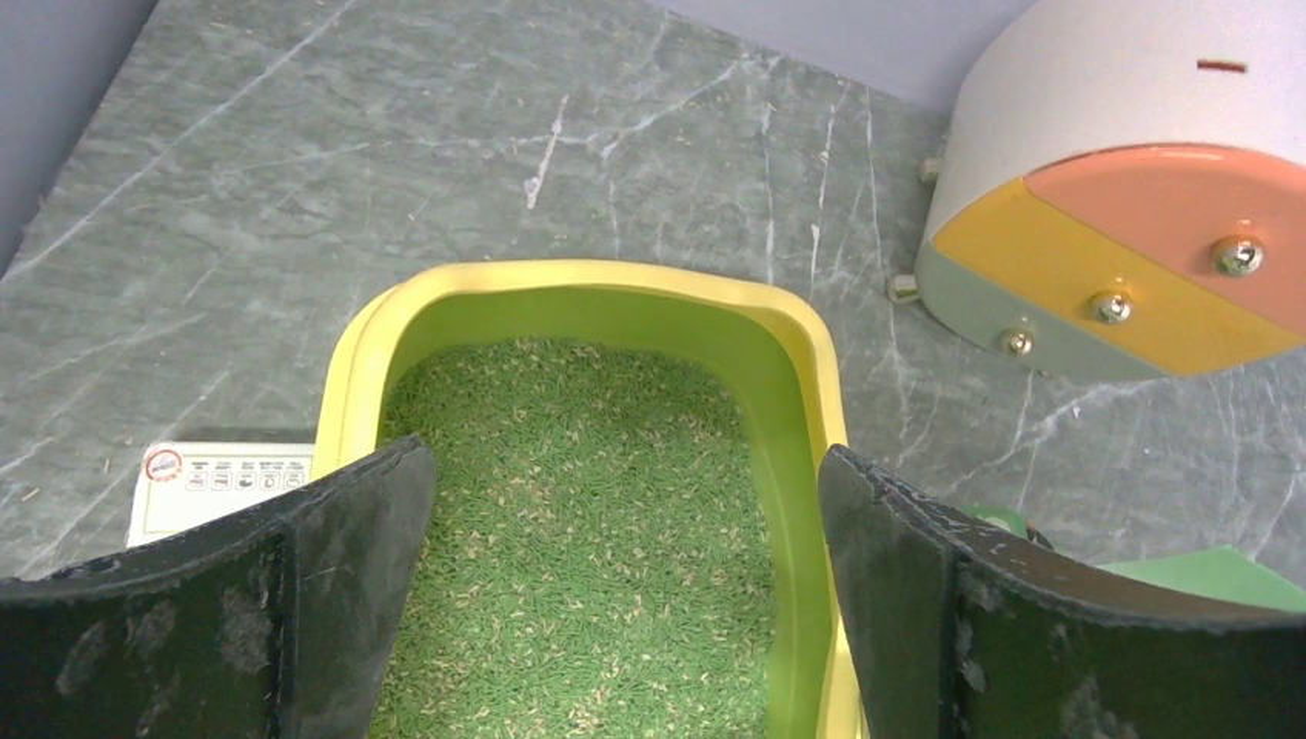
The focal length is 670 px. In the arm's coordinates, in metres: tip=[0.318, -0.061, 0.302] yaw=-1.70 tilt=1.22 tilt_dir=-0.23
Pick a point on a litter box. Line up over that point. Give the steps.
Litter box: at (727, 324)
Going straight down, the gripper lands at: (516, 536)
Error right in the image ≈ 0.103 m
Error up in the image ≈ 0.115 m
Image right, in the arm's axes = (cos(yaw), sin(yaw)) = (cos(-1.70), sin(-1.70)) = (-0.129, -0.992)
Image up, in the arm's axes = (-sin(yaw), cos(yaw)) = (0.992, -0.129)
Move = error right * image right + error up * image up = 0.103 * (-0.129, -0.992) + 0.115 * (0.992, -0.129) = (0.101, -0.117) m
New position = tip + move = (0.318, -0.061) + (0.101, -0.117) = (0.419, -0.178) m
Distance to move = sqrt(0.101^2 + (-0.117)^2) = 0.155 m
Lined up before moving (within 0.02 m)? 0.155 >= 0.02, so no
